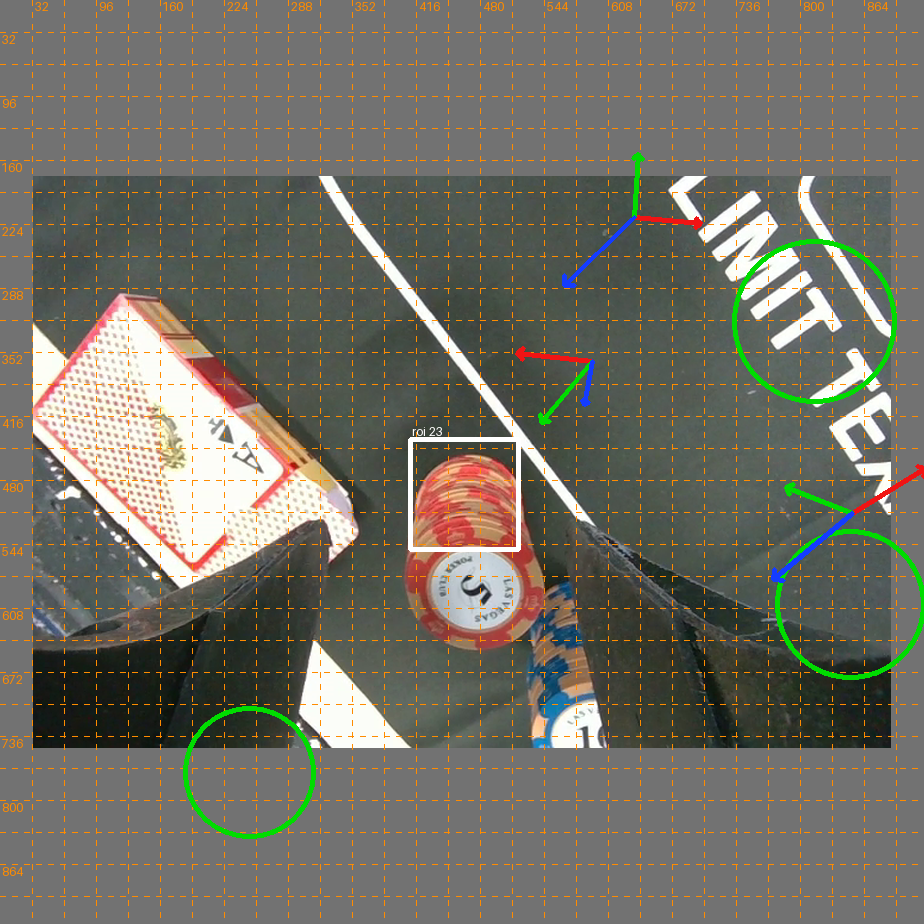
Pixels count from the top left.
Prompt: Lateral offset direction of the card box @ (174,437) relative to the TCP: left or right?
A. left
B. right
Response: A

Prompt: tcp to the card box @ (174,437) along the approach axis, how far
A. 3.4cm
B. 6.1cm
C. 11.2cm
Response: B

